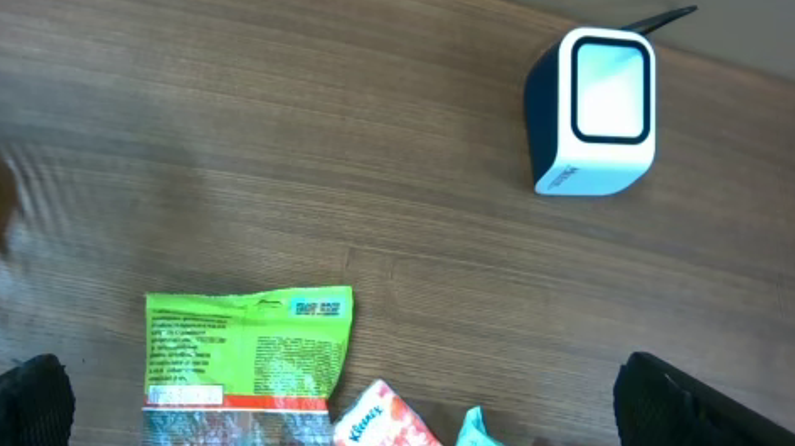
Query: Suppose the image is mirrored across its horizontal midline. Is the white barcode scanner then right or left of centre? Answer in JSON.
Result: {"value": "right"}
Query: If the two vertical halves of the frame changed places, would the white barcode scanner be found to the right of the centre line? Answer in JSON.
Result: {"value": "no"}
